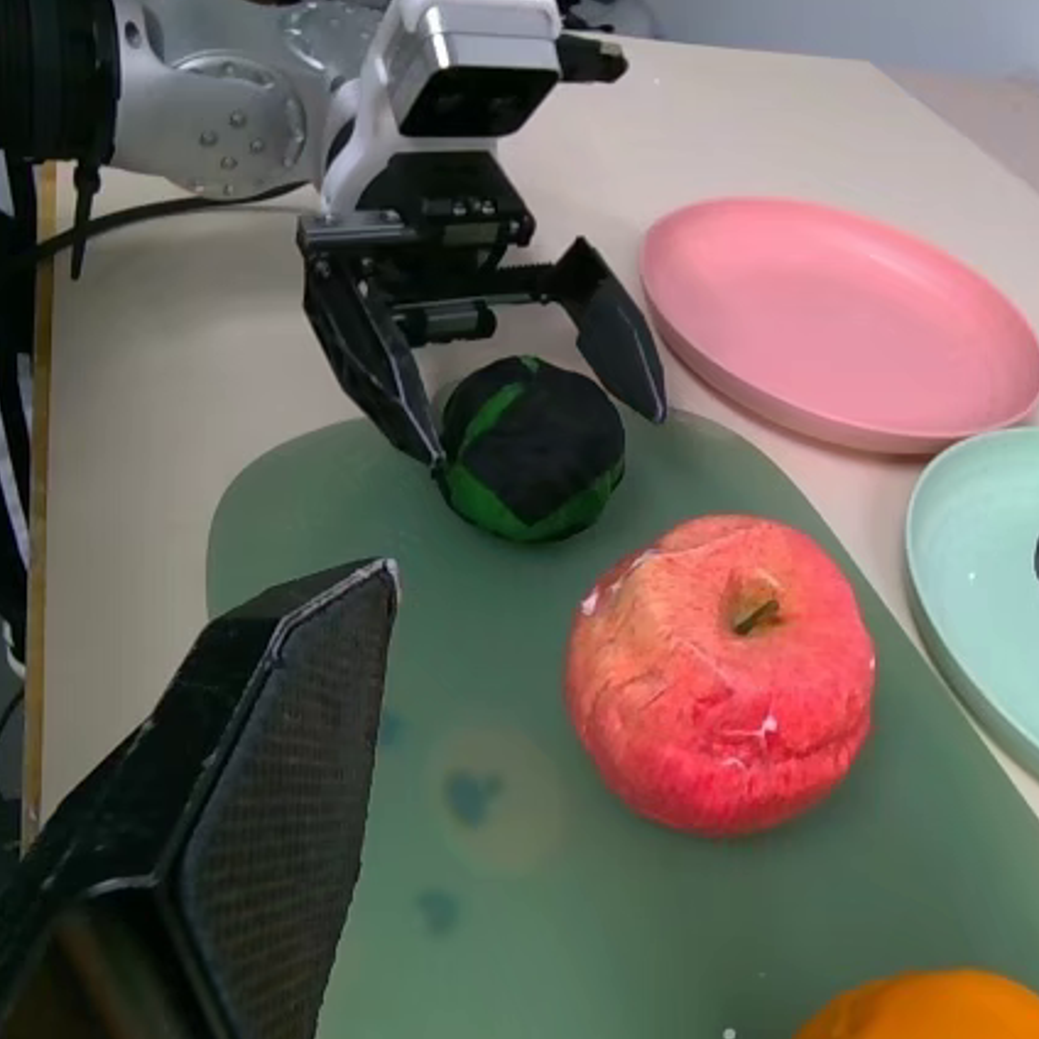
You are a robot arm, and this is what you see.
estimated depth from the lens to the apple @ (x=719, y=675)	21 centimetres.
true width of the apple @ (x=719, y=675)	7 centimetres.
